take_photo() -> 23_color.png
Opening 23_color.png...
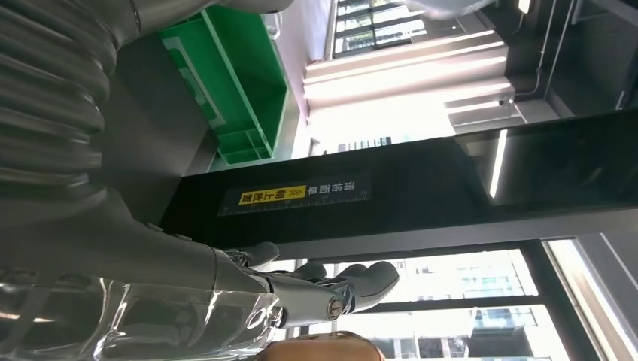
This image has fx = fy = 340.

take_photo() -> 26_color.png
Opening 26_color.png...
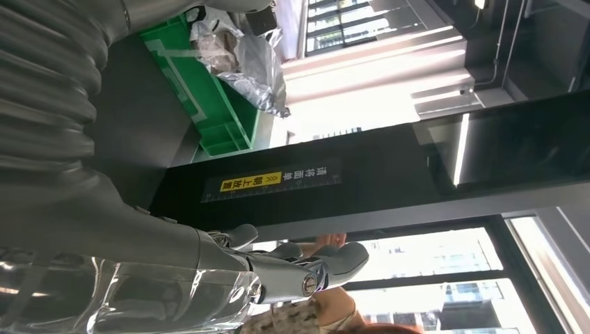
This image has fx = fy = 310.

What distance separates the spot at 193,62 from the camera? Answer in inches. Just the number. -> 21
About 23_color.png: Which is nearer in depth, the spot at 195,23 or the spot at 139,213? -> spot at 139,213
